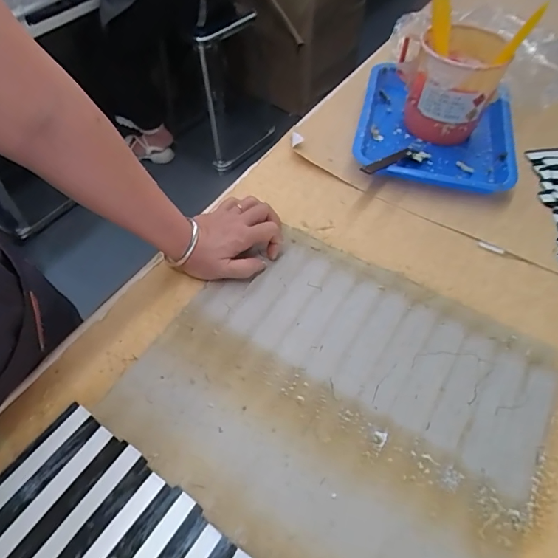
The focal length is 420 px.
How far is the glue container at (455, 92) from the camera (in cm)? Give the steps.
Endpoints: (455, 25), (455, 144)
Actual size ≈ 17.5 cm
Apparent size = 144 − 25 = 119 px
Distance = focal length × actual size ÷ apparent size = 420 × 17.5 ÷ 119 = 61.8 cm
